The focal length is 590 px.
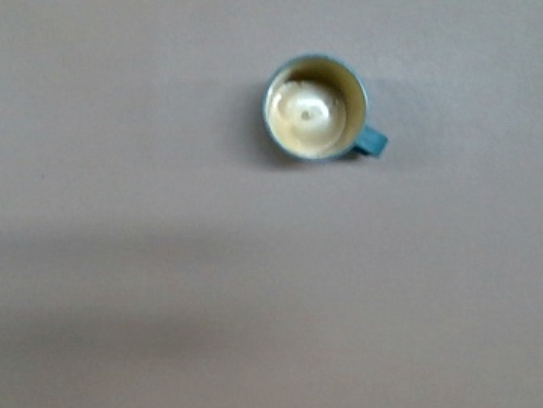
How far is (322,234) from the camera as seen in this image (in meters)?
0.567

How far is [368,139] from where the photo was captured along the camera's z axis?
20.29 inches

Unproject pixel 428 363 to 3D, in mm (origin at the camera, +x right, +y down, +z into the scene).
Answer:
(157, 159, 577)

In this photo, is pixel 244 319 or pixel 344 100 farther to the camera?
pixel 244 319

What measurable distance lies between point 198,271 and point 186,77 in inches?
7.25

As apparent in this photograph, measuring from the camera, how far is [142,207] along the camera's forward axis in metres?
0.566

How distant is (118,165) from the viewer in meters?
0.562

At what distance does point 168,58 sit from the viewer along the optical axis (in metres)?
0.553

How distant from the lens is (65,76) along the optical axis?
555 mm

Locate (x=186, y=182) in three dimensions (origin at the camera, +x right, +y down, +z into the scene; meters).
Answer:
(-0.081, -0.020, 0.563)

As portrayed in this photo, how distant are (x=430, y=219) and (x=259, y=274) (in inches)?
6.77

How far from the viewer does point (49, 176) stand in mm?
563

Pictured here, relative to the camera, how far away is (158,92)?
55.6cm

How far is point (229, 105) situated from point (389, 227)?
191mm

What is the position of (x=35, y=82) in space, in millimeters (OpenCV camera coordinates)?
(-223, -115, 556)

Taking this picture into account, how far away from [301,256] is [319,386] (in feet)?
0.442

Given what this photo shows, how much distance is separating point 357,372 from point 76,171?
34.0 centimetres

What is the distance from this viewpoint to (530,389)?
0.579 meters

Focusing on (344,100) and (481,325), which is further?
(481,325)

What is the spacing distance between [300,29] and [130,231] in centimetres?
24.8
